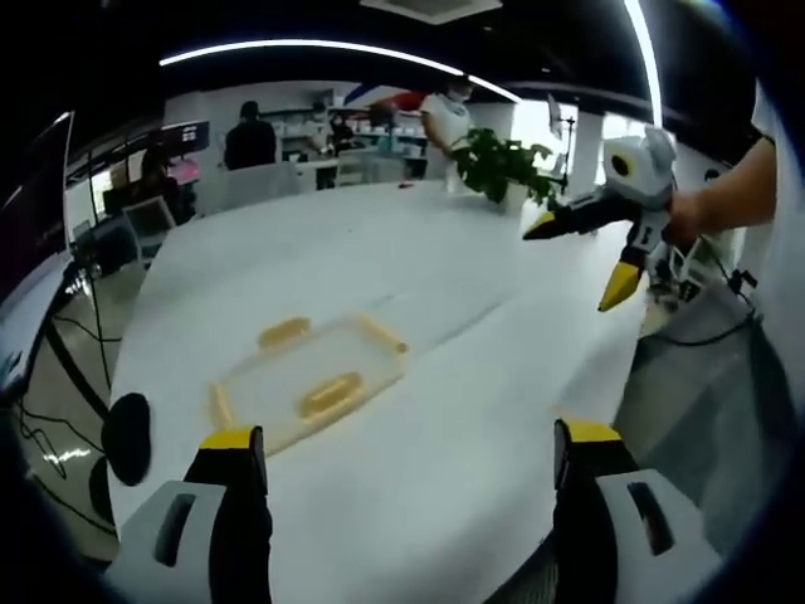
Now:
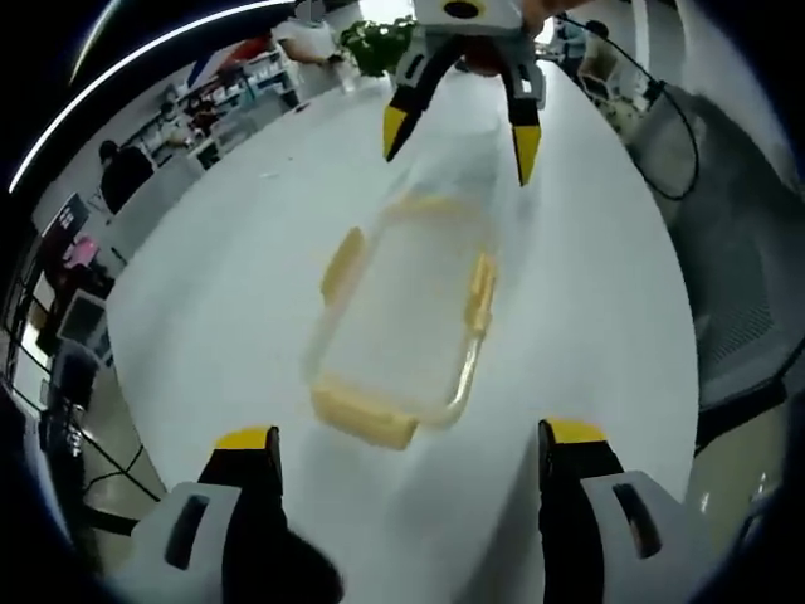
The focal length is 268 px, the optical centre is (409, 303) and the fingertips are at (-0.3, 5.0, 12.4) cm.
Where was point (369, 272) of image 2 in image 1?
[300, 350]
